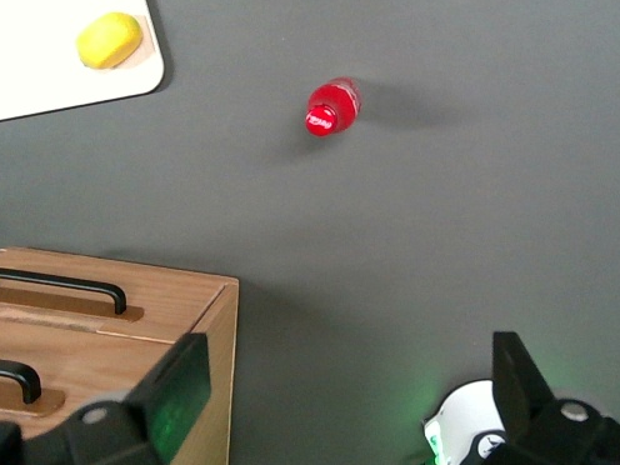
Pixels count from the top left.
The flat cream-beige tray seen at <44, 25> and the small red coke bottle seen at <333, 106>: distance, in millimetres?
396
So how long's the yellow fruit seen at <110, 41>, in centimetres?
8
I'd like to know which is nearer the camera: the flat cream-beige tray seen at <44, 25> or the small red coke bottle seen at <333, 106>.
small red coke bottle
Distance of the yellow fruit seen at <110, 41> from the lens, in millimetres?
548
